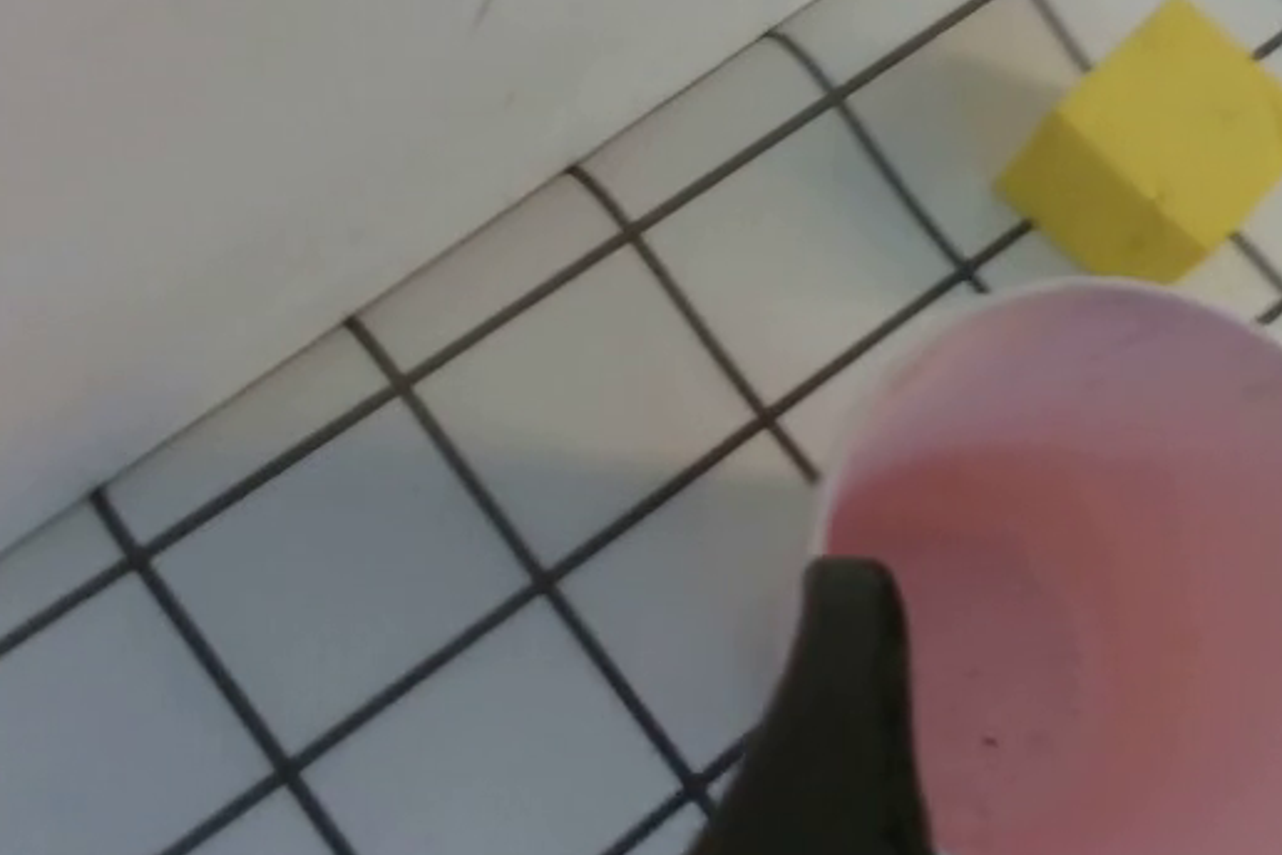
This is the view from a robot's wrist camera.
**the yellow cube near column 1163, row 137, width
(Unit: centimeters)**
The yellow cube near column 1163, row 137: about 4.6 centimeters.

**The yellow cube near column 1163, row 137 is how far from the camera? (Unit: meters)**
It's 0.254 meters away.

